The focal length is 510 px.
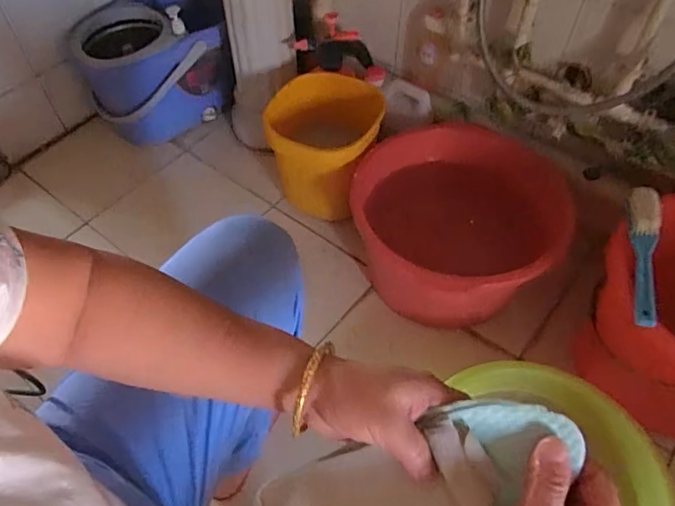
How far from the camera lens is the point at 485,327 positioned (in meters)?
1.042

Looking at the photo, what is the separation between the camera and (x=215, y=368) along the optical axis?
1.141ft

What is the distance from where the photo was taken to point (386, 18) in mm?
1063

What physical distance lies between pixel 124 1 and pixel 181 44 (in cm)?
20.7

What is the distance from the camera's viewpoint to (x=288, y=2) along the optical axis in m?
1.054

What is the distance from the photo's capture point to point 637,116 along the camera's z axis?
2.732 ft

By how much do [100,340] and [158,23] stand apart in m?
1.129

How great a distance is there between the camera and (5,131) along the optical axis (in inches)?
48.27

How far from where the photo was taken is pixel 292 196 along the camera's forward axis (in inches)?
42.59

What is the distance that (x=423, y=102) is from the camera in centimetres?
101.0

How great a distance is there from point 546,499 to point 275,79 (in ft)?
3.517

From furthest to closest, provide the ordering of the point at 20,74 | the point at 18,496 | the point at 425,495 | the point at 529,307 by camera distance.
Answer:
the point at 20,74 → the point at 529,307 → the point at 425,495 → the point at 18,496

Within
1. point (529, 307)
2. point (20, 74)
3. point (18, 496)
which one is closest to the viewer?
point (18, 496)

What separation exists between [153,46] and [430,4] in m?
0.619

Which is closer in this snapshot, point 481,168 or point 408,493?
point 408,493

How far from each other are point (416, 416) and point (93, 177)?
1.113 m

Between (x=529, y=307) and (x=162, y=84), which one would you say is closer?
(x=529, y=307)

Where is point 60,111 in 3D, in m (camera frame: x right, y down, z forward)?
(-0.708, -0.362, 1.255)

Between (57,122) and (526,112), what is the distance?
3.643 ft

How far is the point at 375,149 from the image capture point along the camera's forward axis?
3.281ft

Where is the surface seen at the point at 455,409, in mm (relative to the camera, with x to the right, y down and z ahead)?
(73, 98, 325)

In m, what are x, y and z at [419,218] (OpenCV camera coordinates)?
(0.183, -0.079, 1.178)

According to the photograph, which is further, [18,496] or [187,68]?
[187,68]
